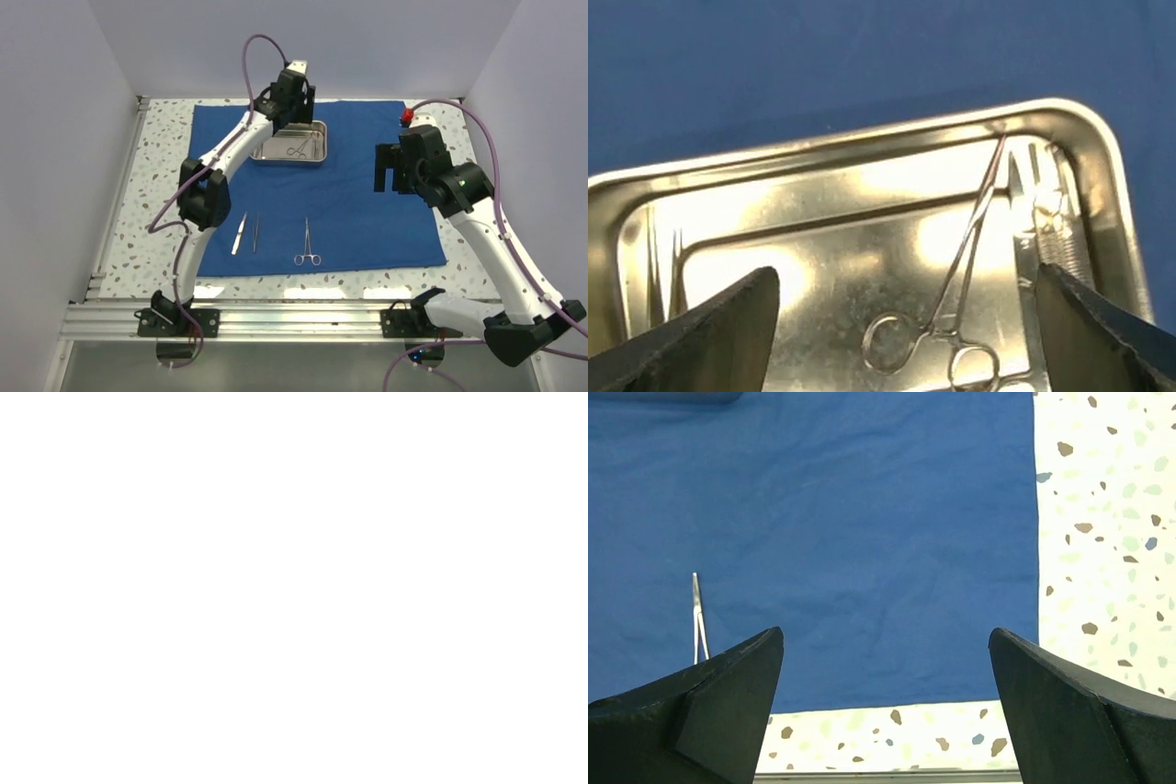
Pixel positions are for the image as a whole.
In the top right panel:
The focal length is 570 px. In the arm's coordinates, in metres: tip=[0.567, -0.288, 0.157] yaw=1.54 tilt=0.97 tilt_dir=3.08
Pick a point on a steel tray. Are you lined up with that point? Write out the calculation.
Steel tray: pixel (828, 139)
Spot straight below the gripper: (906, 264)
Error right in the image ≈ -0.036 m
Error up in the image ≈ 0.056 m
Image right, in the arm's axes = (cos(yaw), sin(yaw)) = (cos(1.54), sin(1.54)) = (0.031, 1.000)
Image up, in the arm's axes = (-sin(yaw), cos(yaw)) = (-1.000, 0.031)
Move = error right * image right + error up * image up = -0.036 * (0.031, 1.000) + 0.056 * (-1.000, 0.031) = (-0.057, -0.034) m
New position = tip + move = (0.567, -0.288) + (-0.057, -0.034) = (0.510, -0.322) m
Distance to move = sqrt((-0.057)^2 + (-0.034)^2) = 0.066 m
Lined up (within 0.02 m)? 0.066 >= 0.02, so no
